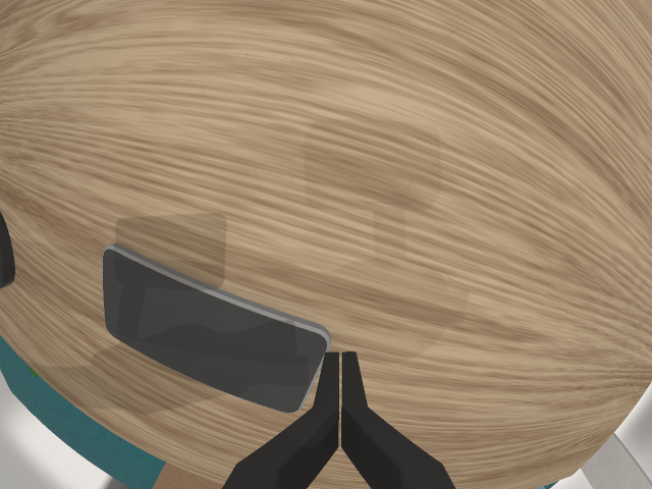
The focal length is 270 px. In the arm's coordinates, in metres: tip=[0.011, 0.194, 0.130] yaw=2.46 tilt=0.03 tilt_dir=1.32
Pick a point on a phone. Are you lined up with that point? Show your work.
Phone: at (211, 332)
Where the gripper would land: (339, 306)
Gap right in the image: about -0.073 m
Gap up in the image: about -0.014 m
Image right, in the arm's axes = (cos(yaw), sin(yaw)) = (cos(2.46), sin(2.46)) = (-0.777, 0.630)
Image up, in the arm's axes = (-sin(yaw), cos(yaw)) = (-0.630, -0.777)
Move = gap right * image right + gap up * image up = -0.073 * (-0.777, 0.630) + (-0.014) * (-0.630, -0.777) = (0.066, -0.035) m
New position = tip + move = (0.011, 0.194) + (0.066, -0.035) = (0.077, 0.159) m
Distance to move = sqrt(0.066^2 + (-0.035)^2) = 0.075 m
Lined up (within 0.02 m)? 0.075 >= 0.02, so no
